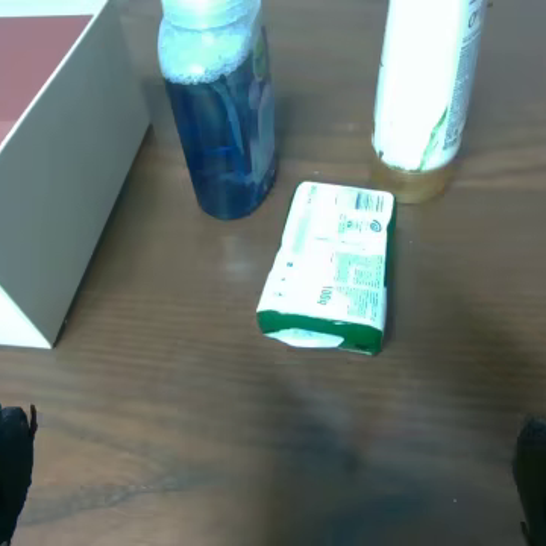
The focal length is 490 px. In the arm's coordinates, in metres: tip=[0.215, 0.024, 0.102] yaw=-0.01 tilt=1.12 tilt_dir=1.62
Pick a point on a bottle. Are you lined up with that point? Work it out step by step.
Bottle: pixel (211, 46)
Spot straight below the gripper: below the picture
Error right in the picture ≈ -0.028 m
Error up in the picture ≈ 0.180 m
Picture right, in the arm's axes = (cos(yaw), sin(yaw)) = (cos(-0.01), sin(-0.01)) = (1.000, -0.010)
Picture up, in the arm's axes = (-sin(yaw), cos(yaw)) = (0.010, 1.000)
Move = error right * picture right + error up * picture up = -0.028 * (1.000, -0.010) + 0.180 * (0.010, 1.000) = (-0.026, 0.180) m
Target = tip + move = (0.215, 0.024) + (-0.026, 0.180) = (0.189, 0.204) m
Length of the move = sqrt((-0.026)^2 + 0.180^2) = 0.182 m
Lined up (within 0.02 m)? 0.182 >= 0.02, so no
